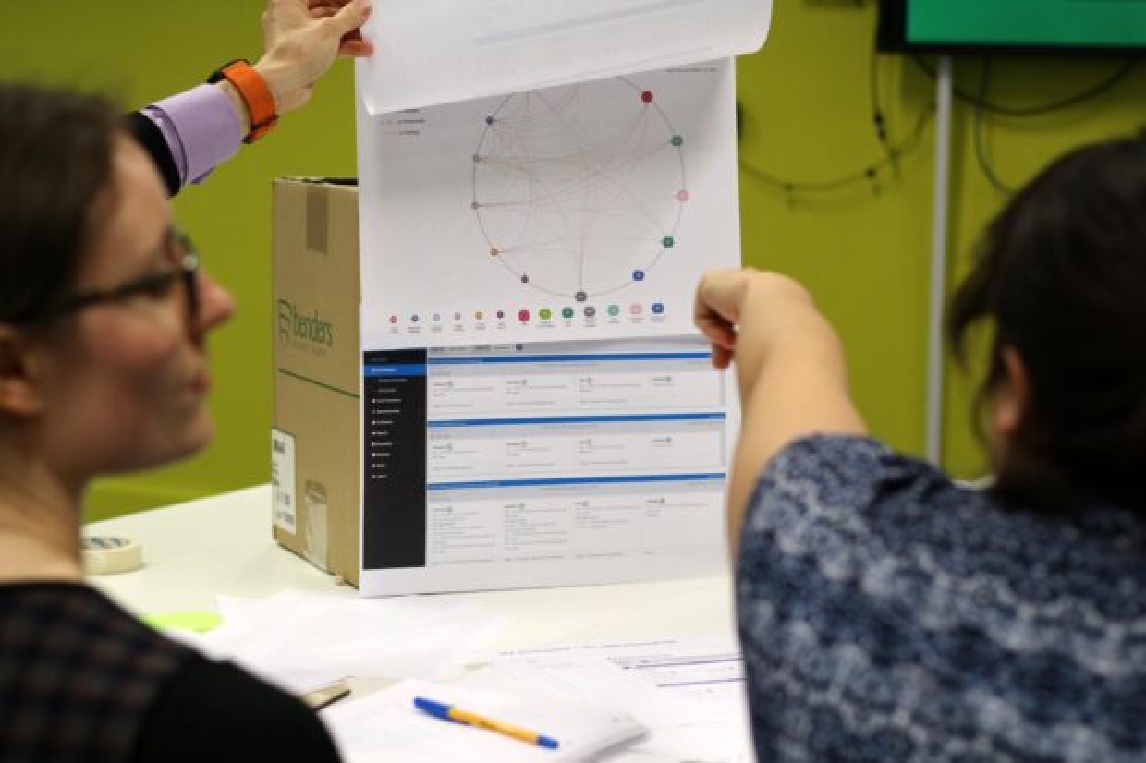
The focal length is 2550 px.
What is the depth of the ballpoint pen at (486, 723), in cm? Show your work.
Edge pixels: (412, 702), (559, 744)
Physical size across the view: about 11.1 cm
Size in the image = sqrt((559 - 412)^2 + (744 - 702)^2) = 153 px
Distance = focal length * physical size / size in the image = 2550 * 11.1 / 153 = 185.0 cm
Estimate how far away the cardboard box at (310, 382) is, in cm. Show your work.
Edge pixels: (315, 179), (315, 567)
Physical size across the view: about 32.9 cm
Size in the image = 567 - 179 = 388 px
Distance = focal length * physical size / size in the image = 2550 * 32.9 / 388 = 216.2 cm
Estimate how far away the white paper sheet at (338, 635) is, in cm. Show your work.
Edge pixels: (174, 633), (479, 654)
Physical size across the view: about 24.2 cm
Size in the image = sqrt((479 - 174)^2 + (654 - 633)^2) = 306 px
Distance = focal length * physical size / size in the image = 2550 * 24.2 / 306 = 201.7 cm
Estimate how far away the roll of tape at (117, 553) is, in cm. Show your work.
Edge pixels: (83, 556), (143, 556)
Physical size across the view: about 5.1 cm
Size in the image = 143 - 83 = 60 px
Distance = focal length * physical size / size in the image = 2550 * 5.1 / 60 = 216.8 cm
